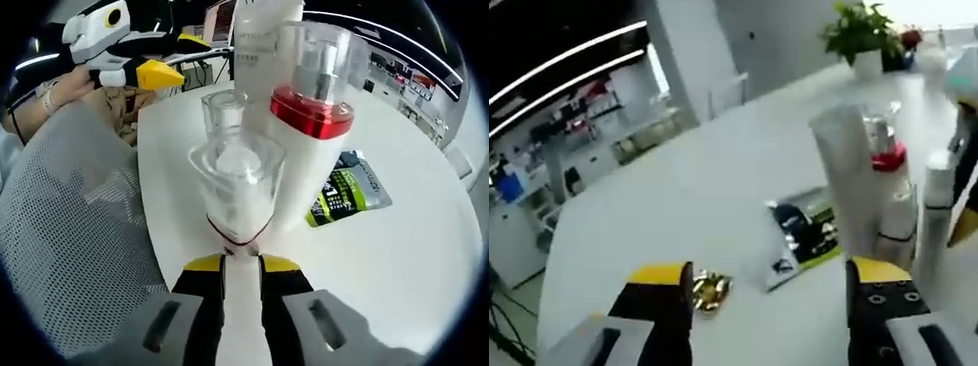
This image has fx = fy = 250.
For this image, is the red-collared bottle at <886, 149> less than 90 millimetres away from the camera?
no
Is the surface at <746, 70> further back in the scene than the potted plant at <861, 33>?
yes
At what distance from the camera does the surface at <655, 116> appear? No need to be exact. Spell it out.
two thousand five hundred seventy-one millimetres
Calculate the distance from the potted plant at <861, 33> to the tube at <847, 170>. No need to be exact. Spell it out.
nine hundred forty-nine millimetres
